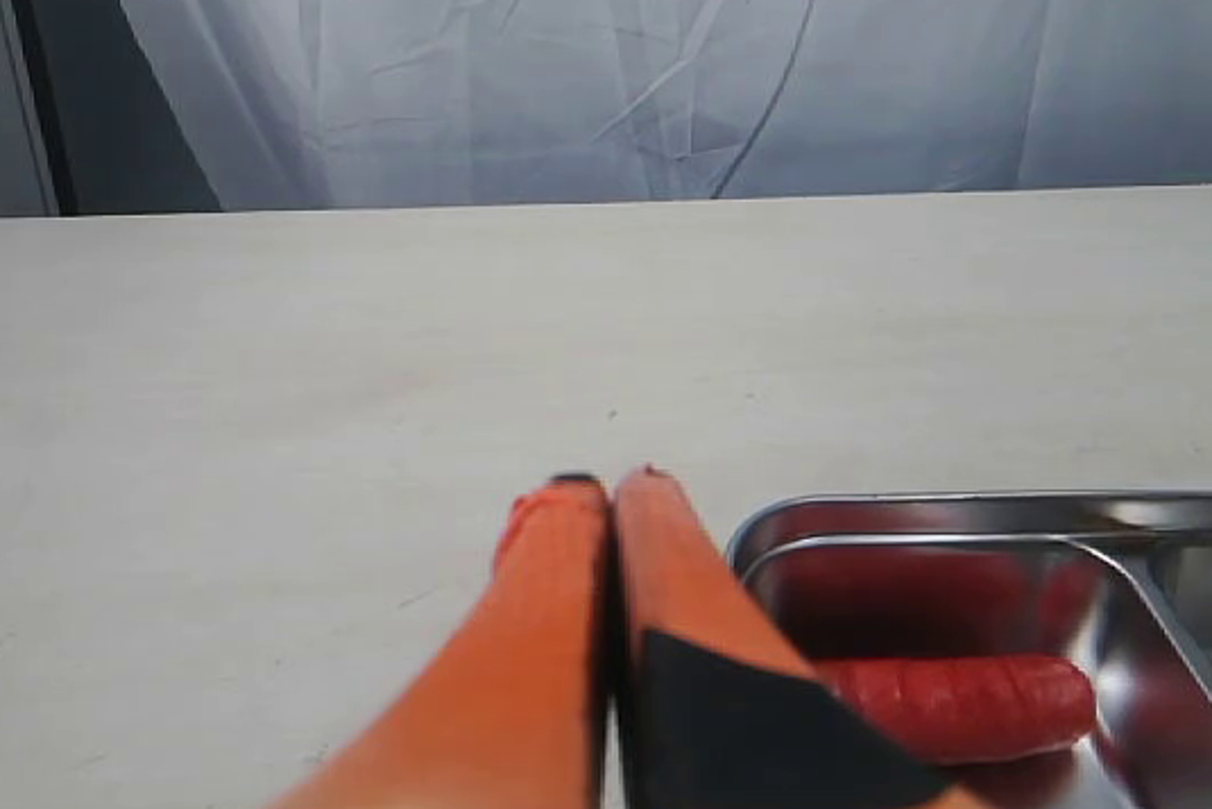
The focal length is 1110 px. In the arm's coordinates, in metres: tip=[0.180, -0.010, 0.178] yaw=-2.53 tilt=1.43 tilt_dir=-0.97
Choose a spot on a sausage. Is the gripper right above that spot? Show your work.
Sausage: pixel (966, 708)
Going straight down, the gripper lands: below the image
Gap right in the image ≈ 0.114 m
Gap up in the image ≈ 0.130 m
Image right, in the arm's axes = (cos(yaw), sin(yaw)) = (cos(-2.53), sin(-2.53)) = (-0.819, -0.574)
Image up, in the arm's axes = (-sin(yaw), cos(yaw)) = (0.574, -0.819)
Move = gap right × image right + gap up × image up = 0.114 × (-0.819, -0.574) + 0.130 × (0.574, -0.819) = (-0.019, -0.172) m
Target = tip + move = (0.180, -0.010) + (-0.019, -0.172) = (0.161, -0.182) m
Distance to move = √((-0.019)² + (-0.172)²) = 0.173 m
Lined up (within 0.02 m)? 0.173 ≥ 0.02, so no
